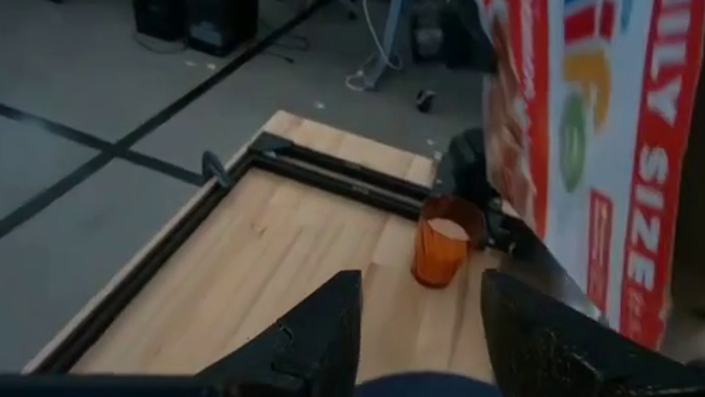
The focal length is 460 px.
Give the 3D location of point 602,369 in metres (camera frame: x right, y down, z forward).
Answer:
(0.034, 0.023, 0.058)

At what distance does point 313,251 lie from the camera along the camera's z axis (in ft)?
2.194

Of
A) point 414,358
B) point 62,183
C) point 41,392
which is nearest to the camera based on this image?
point 41,392

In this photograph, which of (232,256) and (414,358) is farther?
(232,256)

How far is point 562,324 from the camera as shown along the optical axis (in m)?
0.072

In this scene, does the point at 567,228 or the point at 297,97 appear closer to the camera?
the point at 567,228

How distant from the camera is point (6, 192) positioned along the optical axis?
1.862 meters

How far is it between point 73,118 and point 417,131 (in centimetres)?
176.1

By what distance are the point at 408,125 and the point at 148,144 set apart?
4.596 feet

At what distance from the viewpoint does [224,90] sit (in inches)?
107.15

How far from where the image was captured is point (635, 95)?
15.5 centimetres

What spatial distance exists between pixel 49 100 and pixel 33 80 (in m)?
0.215

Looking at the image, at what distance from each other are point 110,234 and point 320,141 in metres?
1.247

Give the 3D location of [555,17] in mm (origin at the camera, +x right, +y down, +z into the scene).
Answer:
(105, -94, 231)

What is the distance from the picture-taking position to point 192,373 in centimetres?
50.6

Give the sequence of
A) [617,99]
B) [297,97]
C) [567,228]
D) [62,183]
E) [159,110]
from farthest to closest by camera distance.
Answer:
[297,97] → [159,110] → [62,183] → [567,228] → [617,99]

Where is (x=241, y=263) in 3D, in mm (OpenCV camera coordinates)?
(-150, 90, 632)

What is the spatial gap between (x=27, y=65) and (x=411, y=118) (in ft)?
6.962

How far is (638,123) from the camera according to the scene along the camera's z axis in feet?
0.502

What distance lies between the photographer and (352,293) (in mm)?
90

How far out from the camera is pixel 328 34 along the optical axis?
141.82 inches

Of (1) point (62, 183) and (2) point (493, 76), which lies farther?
(1) point (62, 183)

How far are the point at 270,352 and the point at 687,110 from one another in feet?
0.436
